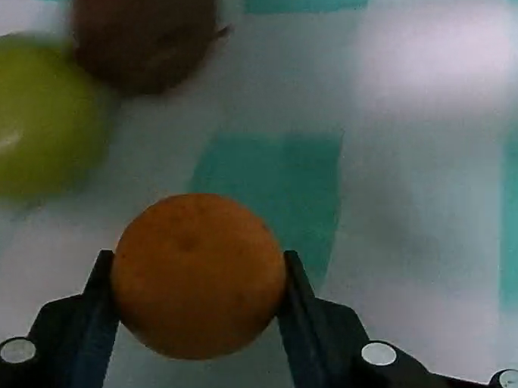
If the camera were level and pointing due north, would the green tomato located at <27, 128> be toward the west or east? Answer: West
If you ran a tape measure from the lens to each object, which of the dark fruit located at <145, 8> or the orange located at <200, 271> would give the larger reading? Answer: The dark fruit
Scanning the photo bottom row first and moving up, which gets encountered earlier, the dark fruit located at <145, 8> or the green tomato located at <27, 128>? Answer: The green tomato
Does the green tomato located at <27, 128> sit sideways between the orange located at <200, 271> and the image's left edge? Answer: Yes
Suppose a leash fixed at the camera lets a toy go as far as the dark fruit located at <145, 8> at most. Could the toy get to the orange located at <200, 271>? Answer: Yes
